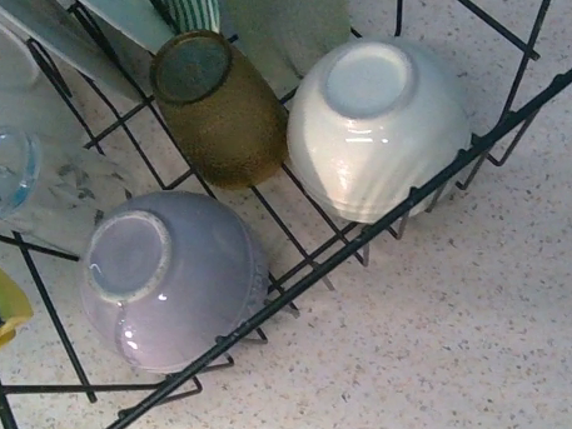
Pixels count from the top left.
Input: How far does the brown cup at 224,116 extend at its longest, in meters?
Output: 0.095 m.
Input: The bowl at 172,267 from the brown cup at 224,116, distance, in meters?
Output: 0.090 m.
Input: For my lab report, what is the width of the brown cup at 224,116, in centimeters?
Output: 6.1 cm.
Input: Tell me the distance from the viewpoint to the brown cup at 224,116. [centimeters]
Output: 27.3 cm.
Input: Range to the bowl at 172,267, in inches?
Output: 10.0 in.
